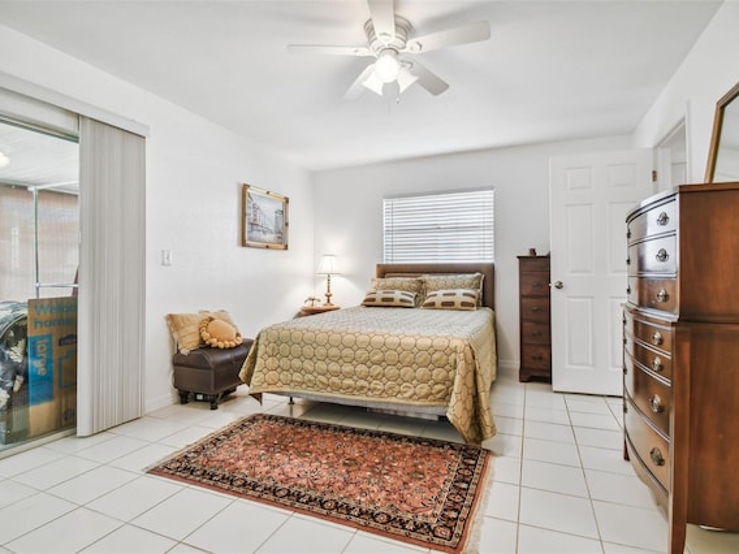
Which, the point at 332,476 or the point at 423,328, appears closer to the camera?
the point at 332,476

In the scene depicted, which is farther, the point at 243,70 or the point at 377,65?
the point at 243,70

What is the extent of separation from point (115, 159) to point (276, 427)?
2.15m

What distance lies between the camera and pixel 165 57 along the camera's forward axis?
8.14ft

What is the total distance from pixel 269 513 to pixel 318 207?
161 inches

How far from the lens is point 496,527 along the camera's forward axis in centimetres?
153

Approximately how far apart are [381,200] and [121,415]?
347 cm

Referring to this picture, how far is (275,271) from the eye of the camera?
4.45 meters

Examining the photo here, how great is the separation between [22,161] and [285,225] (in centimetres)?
244

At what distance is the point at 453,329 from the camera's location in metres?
2.60

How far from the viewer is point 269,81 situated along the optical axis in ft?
9.08

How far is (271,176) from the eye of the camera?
436cm

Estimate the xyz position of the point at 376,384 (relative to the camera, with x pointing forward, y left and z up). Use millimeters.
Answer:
(2392, -46, -672)

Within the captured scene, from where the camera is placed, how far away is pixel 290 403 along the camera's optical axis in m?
3.01

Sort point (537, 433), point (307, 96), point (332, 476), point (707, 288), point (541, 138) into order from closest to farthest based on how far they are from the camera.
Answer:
point (707, 288)
point (332, 476)
point (537, 433)
point (307, 96)
point (541, 138)

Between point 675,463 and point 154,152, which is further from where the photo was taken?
point 154,152

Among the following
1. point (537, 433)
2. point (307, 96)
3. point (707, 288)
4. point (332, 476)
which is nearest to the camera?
point (707, 288)

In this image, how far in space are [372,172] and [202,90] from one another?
7.82 feet

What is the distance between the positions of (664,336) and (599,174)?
2376mm

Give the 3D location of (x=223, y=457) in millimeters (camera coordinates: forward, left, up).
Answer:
(2144, 814, -1004)

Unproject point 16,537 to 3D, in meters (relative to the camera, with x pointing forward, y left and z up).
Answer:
(1.53, 1.39, -1.02)

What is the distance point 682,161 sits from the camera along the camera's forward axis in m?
3.01

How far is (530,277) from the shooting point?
12.0 feet
